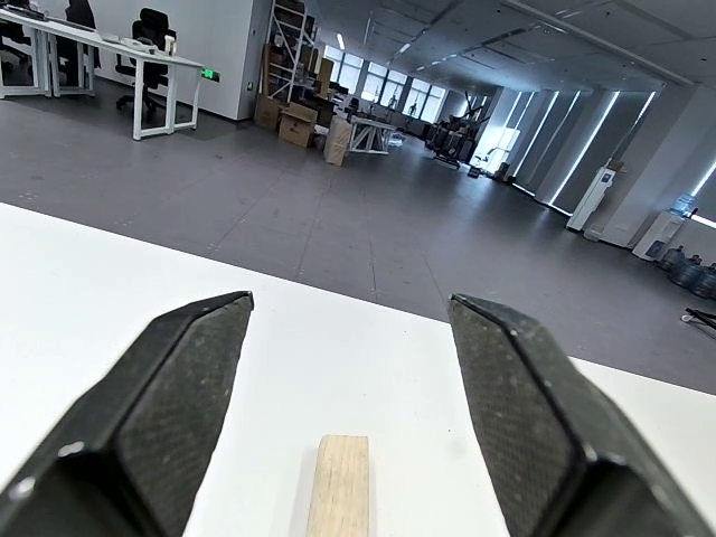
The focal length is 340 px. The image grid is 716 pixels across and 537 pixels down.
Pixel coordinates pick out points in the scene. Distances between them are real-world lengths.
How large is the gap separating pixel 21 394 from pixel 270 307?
219 mm

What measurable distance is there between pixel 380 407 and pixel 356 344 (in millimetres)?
88

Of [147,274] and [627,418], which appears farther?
[147,274]

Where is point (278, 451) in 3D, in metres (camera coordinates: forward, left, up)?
(0.256, 0.061, -0.125)

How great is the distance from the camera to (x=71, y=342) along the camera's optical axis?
282 millimetres

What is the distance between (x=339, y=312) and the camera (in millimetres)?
435

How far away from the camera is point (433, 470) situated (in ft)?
0.92

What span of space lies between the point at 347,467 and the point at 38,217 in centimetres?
47.5

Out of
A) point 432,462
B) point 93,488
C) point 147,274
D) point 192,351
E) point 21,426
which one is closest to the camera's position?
point 93,488

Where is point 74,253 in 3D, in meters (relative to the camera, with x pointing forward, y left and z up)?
(0.378, 0.317, 0.036)

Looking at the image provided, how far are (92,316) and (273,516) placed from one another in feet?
0.80

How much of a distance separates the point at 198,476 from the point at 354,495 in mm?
187

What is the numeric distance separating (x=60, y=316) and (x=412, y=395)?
13.22 inches

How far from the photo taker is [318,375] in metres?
0.33

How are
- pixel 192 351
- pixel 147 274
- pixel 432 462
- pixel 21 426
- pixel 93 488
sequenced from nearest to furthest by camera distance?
pixel 93 488
pixel 192 351
pixel 21 426
pixel 432 462
pixel 147 274

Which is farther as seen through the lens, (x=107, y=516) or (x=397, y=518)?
(x=397, y=518)

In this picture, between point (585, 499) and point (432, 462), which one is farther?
point (432, 462)

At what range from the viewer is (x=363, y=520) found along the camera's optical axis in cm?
21.2

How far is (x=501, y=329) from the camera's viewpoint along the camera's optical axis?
0.231 feet

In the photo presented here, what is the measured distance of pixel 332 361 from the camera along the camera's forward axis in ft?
1.17

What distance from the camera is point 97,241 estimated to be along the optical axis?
41.2 centimetres

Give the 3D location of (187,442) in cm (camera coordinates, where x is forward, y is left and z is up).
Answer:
(6.5, 3.3, -3.0)

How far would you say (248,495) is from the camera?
0.737 ft
